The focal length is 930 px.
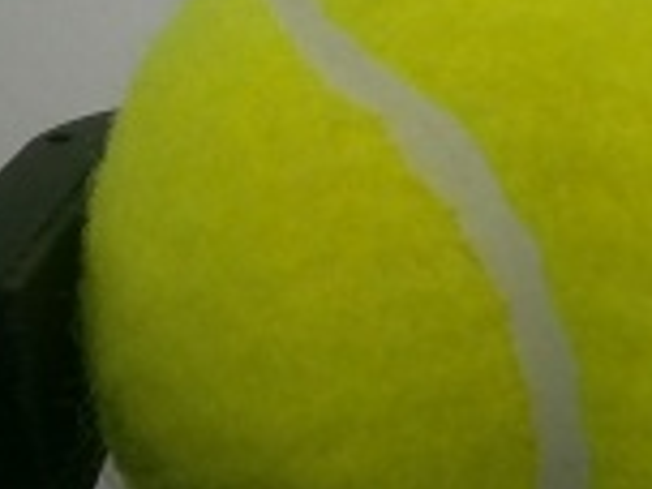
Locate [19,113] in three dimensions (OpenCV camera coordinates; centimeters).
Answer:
(-5.0, -2.2, 15.7)

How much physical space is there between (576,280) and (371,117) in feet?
0.045

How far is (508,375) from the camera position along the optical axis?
49mm

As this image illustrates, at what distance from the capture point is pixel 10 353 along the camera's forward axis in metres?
0.073

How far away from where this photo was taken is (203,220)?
5.3 centimetres

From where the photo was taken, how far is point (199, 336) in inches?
2.11

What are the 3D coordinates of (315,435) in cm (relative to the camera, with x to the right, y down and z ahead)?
(0.0, 1.0, 5.1)

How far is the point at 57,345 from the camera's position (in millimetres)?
79

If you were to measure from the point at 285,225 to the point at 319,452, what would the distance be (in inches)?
0.49

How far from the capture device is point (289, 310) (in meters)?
0.051

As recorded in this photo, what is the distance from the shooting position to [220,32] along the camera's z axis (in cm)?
5.6

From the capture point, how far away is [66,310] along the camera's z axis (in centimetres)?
8.1

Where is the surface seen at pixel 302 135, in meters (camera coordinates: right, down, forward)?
(-0.001, -0.006, 0.050)

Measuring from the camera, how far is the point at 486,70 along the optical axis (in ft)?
0.157
